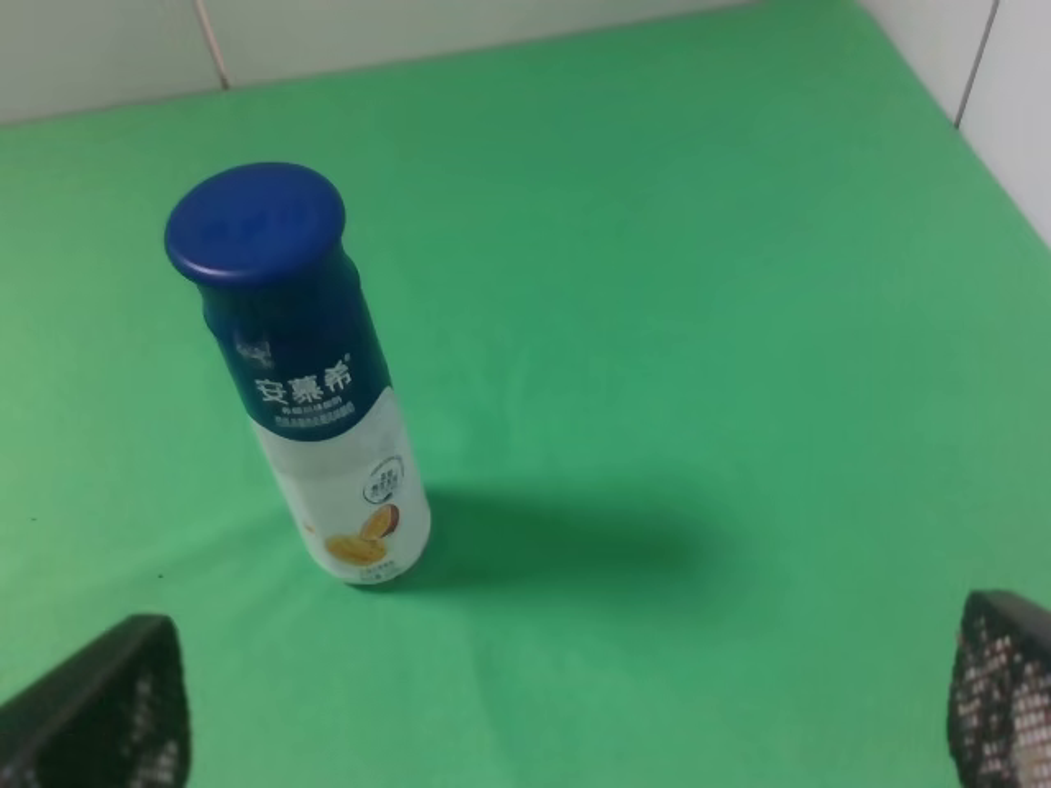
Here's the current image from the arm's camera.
(1) In this picture, how far from the camera is the bottle in inches? Just the number.
Solution: 10.7
(2) Do you know how wide the bottle is in inches? Just the number.
Solution: 1.8
